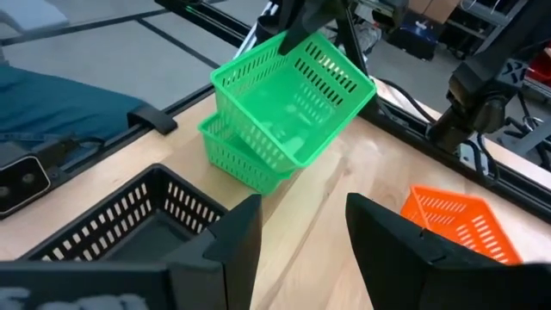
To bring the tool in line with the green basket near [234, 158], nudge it left.
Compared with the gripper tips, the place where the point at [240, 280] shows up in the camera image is lower.
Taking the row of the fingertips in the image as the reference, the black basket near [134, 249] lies below it.
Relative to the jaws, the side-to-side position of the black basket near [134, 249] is 13.8 cm to the left.
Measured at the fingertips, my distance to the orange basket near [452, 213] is 33.5 cm.
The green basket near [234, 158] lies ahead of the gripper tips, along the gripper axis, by 18.4 cm.
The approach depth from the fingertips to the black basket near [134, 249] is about 10.8 cm.
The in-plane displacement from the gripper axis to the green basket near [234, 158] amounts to 5.6 cm to the left and 5.0 cm down.
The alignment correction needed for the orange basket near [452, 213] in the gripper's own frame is 21.7 cm to the right and 13.9 cm down.
